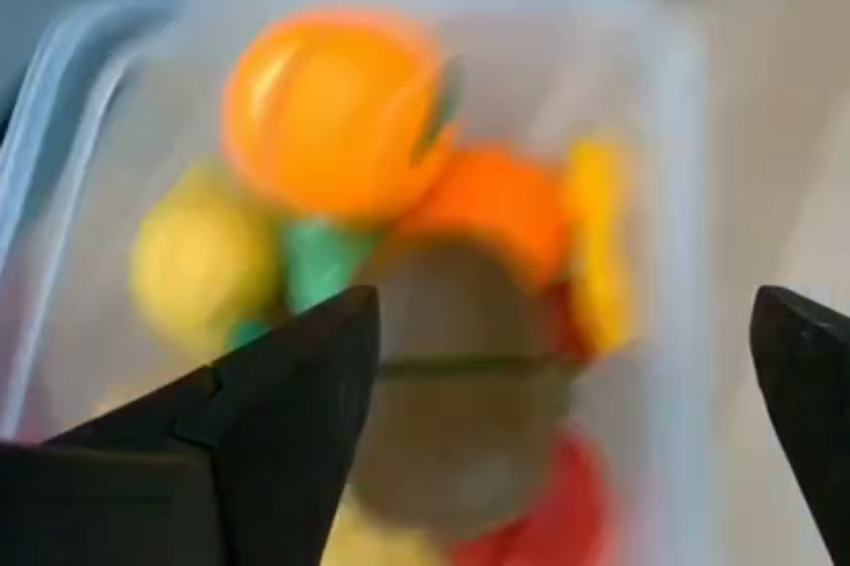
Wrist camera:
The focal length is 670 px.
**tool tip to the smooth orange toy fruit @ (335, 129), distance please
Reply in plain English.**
It's 74 millimeters.

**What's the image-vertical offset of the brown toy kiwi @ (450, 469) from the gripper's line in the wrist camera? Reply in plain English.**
43 millimeters down in the wrist view.

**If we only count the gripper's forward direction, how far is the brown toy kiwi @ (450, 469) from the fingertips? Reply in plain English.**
13 millimeters or so.

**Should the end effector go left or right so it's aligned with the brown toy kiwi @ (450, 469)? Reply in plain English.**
Confirmed: left.

